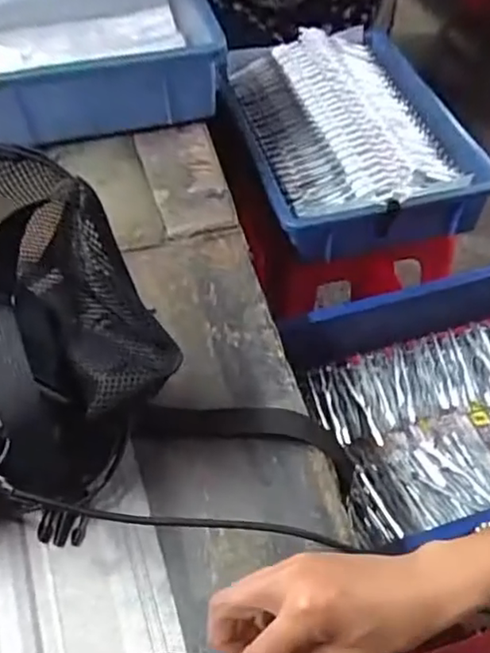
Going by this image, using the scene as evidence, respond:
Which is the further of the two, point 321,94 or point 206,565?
point 321,94

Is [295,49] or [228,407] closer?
[228,407]

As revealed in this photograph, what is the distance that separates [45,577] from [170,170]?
1.460 feet

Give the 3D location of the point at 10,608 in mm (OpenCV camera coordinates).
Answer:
(-152, 183, 365)

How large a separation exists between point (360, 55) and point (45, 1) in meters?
0.459

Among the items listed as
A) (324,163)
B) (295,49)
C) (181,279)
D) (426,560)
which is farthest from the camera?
(295,49)

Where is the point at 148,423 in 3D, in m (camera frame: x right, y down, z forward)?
(-0.072, 0.077, 0.457)

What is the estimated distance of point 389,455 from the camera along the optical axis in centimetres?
60.4

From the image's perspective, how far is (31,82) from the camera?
2.162 ft

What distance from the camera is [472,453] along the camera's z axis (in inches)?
23.53

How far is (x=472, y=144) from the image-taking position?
854 millimetres

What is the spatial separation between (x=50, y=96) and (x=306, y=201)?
1.017ft

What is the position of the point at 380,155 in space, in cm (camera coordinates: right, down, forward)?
(17.0, -19.7, 81.8)

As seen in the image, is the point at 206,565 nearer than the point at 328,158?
Yes

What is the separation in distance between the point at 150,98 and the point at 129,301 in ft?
1.323

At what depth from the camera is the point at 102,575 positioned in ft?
1.240

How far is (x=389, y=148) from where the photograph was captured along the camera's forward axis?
2.684ft

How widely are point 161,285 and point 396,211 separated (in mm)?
356

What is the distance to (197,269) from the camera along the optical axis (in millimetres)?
584

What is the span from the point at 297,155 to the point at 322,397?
0.364 metres

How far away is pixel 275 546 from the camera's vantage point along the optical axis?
1.269 ft

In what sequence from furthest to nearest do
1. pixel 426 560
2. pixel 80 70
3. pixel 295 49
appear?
pixel 295 49 → pixel 80 70 → pixel 426 560

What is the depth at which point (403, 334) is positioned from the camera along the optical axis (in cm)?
71.1
